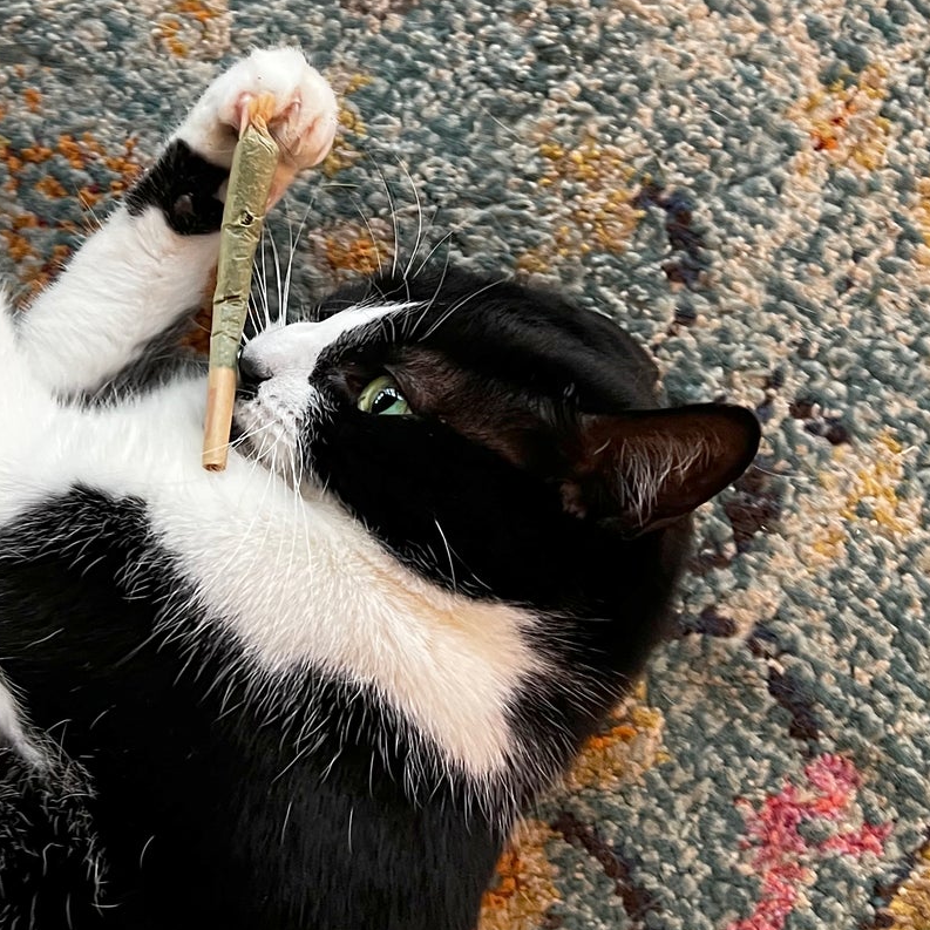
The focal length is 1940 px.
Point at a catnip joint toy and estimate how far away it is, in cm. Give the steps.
Position in the image: (237, 273)
Edge pixels: (210, 468), (260, 95)
Size in the image = sqrt((260 - 210)^2 + (468 - 95)^2) = 376 px
True size: about 8.4 cm
Depth = focal length * true size / size in the image = 1940 * 8.4 / 376 = 43.3 cm
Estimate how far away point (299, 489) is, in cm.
42.8
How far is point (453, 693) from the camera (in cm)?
42.2
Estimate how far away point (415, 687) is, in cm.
42.0
